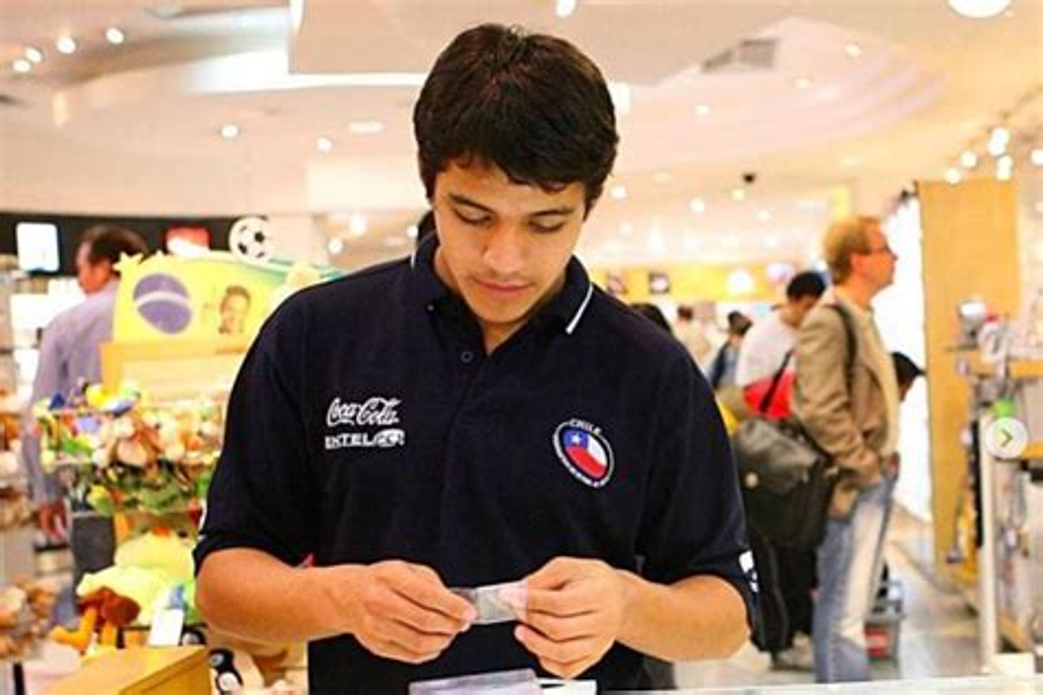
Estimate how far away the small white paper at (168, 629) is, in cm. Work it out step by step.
Opposite edges: (165, 608), (165, 646)
Actual span ≈ 5.5 cm
Span in pixels = 646 − 608 = 38 px
Focal length ≈ 1330 px
Depth = focal length × actual span ÷ span in pixels = 1330 × 5.5 ÷ 38 = 192.5 cm
